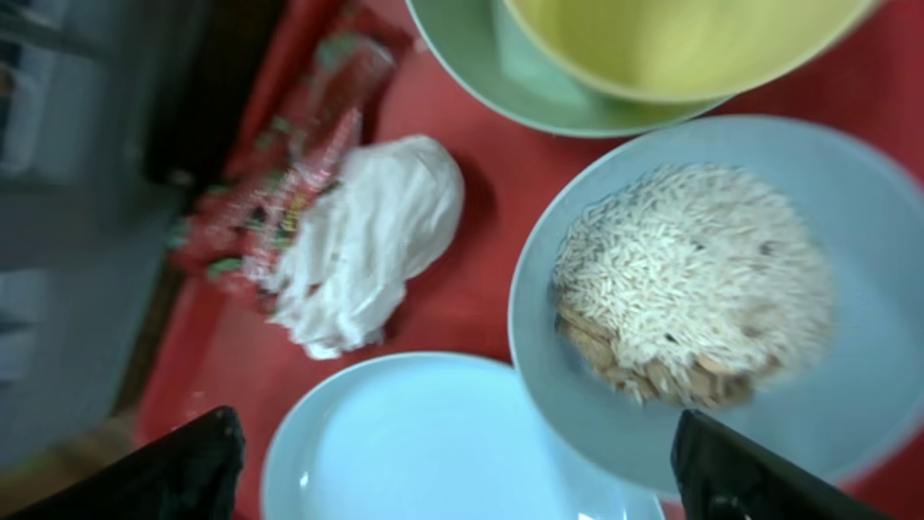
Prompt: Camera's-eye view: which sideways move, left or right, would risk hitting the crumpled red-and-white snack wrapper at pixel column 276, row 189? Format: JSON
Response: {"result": "left"}

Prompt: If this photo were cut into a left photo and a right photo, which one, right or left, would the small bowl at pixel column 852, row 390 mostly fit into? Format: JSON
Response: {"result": "right"}

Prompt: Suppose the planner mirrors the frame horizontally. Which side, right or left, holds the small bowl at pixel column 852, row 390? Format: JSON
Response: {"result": "left"}

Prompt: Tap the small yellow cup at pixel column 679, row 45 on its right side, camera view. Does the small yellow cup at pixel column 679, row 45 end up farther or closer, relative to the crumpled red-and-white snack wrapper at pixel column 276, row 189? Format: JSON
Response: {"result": "closer"}

